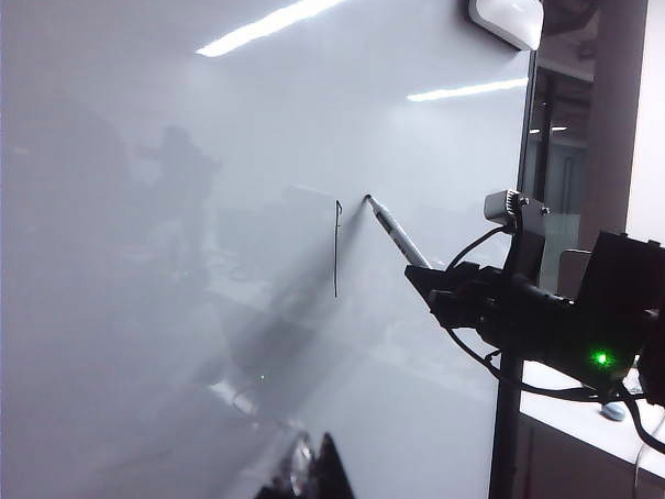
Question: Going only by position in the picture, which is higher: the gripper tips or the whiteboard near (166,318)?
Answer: In the picture, the whiteboard near (166,318) appears higher than the gripper tips.

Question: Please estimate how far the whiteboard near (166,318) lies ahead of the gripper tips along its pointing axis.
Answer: Close to 26.5 centimeters.

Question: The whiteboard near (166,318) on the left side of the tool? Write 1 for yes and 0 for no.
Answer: 1

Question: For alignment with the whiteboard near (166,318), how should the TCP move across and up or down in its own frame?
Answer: Move the gripper 15.2 centimeters left and 16.4 centimeters down.

